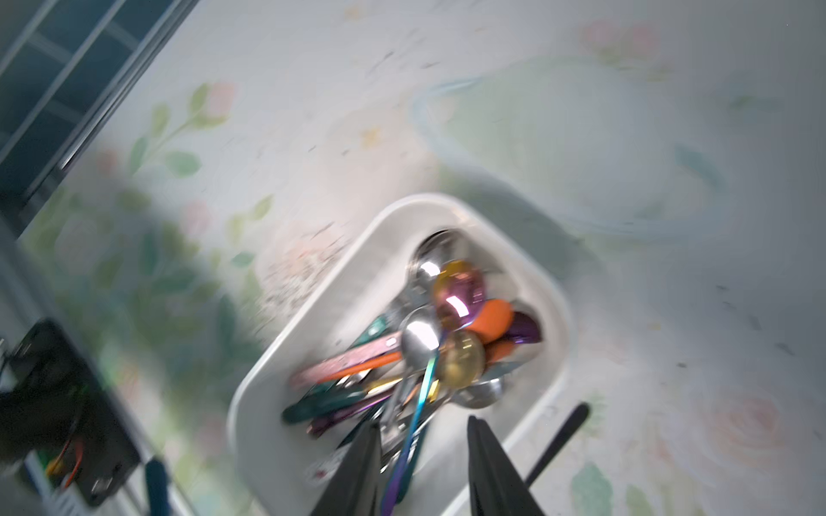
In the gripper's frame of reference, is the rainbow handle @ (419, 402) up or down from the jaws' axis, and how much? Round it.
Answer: down 4 inches
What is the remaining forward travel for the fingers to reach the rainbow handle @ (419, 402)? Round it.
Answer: 4 inches
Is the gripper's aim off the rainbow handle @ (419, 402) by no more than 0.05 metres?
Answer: nope
